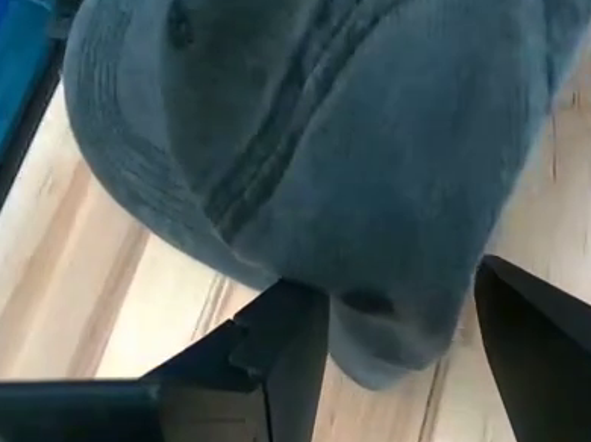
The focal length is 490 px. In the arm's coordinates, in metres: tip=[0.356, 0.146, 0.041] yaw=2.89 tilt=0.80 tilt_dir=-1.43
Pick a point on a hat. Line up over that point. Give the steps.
Hat: at (318, 58)
Going straight down, the gripper lands at: (410, 272)
Offset right in the picture ≈ -0.004 m
Offset up in the picture ≈ 0.030 m
Picture right, in the arm's axes = (cos(yaw), sin(yaw)) = (cos(2.89), sin(2.89)) = (-0.969, 0.249)
Picture up, in the arm's axes = (-sin(yaw), cos(yaw)) = (-0.249, -0.969)
Move = offset right × picture right + offset up × picture up = -0.004 × (-0.969, 0.249) + 0.030 × (-0.249, -0.969) = (-0.004, -0.030) m
Goal = tip + move = (0.356, 0.146) + (-0.004, -0.030) = (0.352, 0.116) m
Distance to move = √((-0.004)² + (-0.030)²) = 0.030 m
Lined up before moving (within 0.02 m)? 0.030 ≥ 0.02, so no
